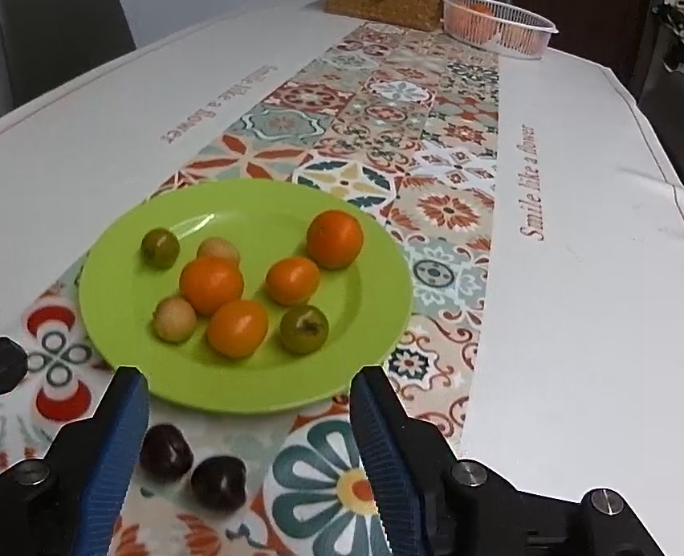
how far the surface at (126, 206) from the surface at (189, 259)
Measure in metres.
0.101 m

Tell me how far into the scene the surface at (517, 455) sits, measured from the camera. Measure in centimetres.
26.5 cm

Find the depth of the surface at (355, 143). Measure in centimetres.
51.9 cm

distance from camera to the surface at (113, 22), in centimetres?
106.6 cm

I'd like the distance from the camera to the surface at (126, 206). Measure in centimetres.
39.2 cm

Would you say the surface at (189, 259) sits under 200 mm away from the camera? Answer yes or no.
no

